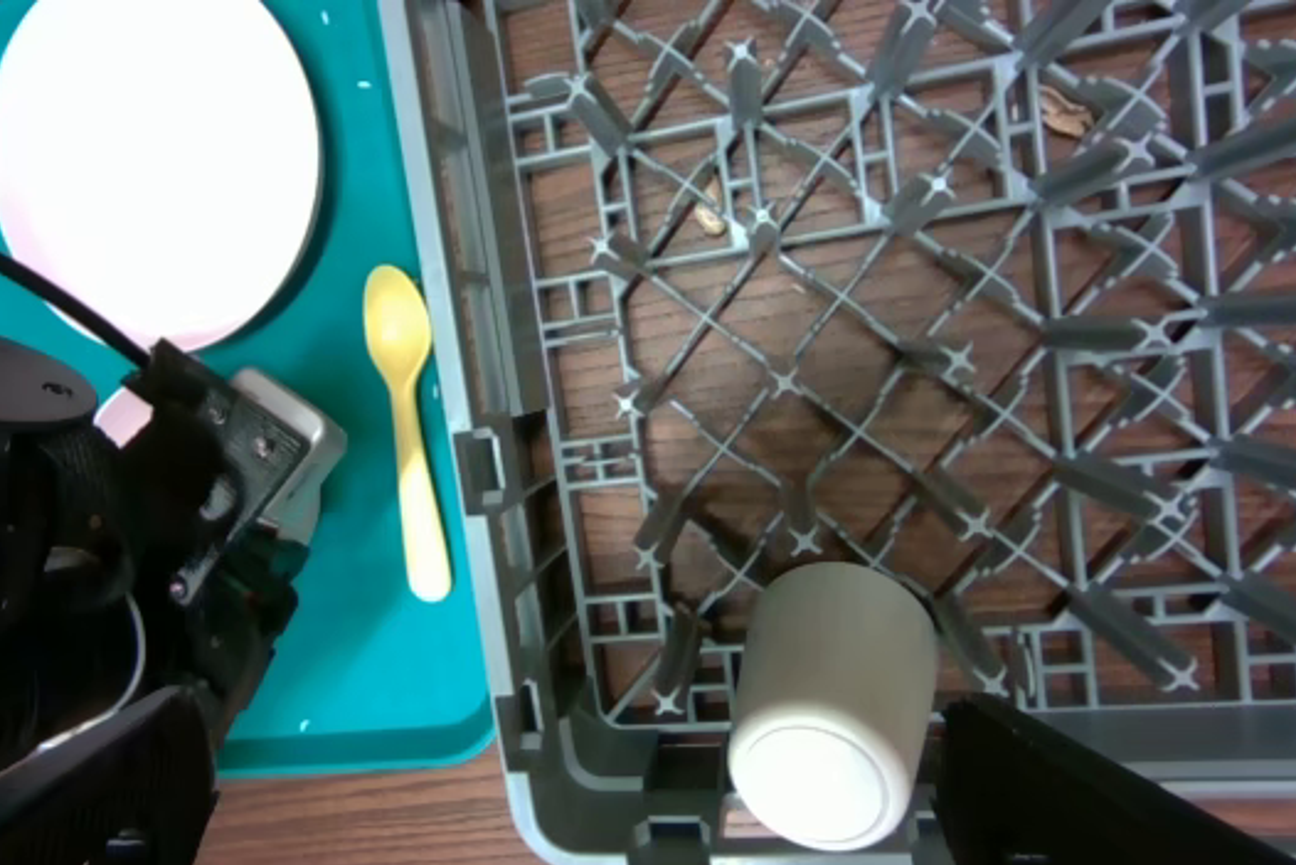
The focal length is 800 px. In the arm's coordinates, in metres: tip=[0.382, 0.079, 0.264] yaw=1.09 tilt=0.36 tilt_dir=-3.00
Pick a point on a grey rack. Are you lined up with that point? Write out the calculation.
Grey rack: at (1210, 299)
Spot straight below the gripper: (703, 439)
Offset right in the image ~ 0.183 m
Offset up in the image ~ 0.060 m
Image right, in the arm's axes = (cos(yaw), sin(yaw)) = (cos(1.09), sin(1.09)) = (0.462, 0.887)
Image up, in the arm's axes = (-sin(yaw), cos(yaw)) = (-0.887, 0.462)
Move = offset right * image right + offset up * image up = 0.183 * (0.462, 0.887) + 0.060 * (-0.887, 0.462) = (0.031, 0.190) m
Target = tip + move = (0.382, 0.079) + (0.031, 0.190) = (0.413, 0.269) m
Length of the move = sqrt(0.031**2 + 0.190**2) = 0.193 m
Lined up (within 0.02 m)? 0.193 >= 0.02, so no
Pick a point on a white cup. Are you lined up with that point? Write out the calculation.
White cup: at (834, 703)
Spot straight below the gripper: (703, 439)
Offset right in the image ~ 0.049 m
Offset up in the image ~ -0.067 m
Image right, in the arm's axes = (cos(yaw), sin(yaw)) = (cos(1.09), sin(1.09)) = (0.462, 0.887)
Image up, in the arm's axes = (-sin(yaw), cos(yaw)) = (-0.887, 0.462)
Move = offset right * image right + offset up * image up = 0.049 * (0.462, 0.887) + (-0.067) * (-0.887, 0.462) = (0.082, 0.013) m
Target = tip + move = (0.382, 0.079) + (0.082, 0.013) = (0.464, 0.092) m
Length of the move = sqrt(0.082**2 + 0.013**2) = 0.083 m
Lined up (within 0.02 m)? 0.083 >= 0.02, so no
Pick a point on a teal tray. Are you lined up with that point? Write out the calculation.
Teal tray: at (373, 701)
Spot straight below the gripper: (703, 439)
Offset right in the image ~ -0.165 m
Offset up in the image ~ -0.144 m
Image right, in the arm's axes = (cos(yaw), sin(yaw)) = (cos(1.09), sin(1.09)) = (0.462, 0.887)
Image up, in the arm's axes = (-sin(yaw), cos(yaw)) = (-0.887, 0.462)
Move = offset right * image right + offset up * image up = -0.165 * (0.462, 0.887) + (-0.144) * (-0.887, 0.462) = (0.051, -0.213) m
Target = tip + move = (0.382, 0.079) + (0.051, -0.213) = (0.433, -0.134) m
Length of the move = sqrt(0.051**2 + (-0.213)**2) = 0.219 m
Lined up (within 0.02 m)? 0.219 >= 0.02, so no
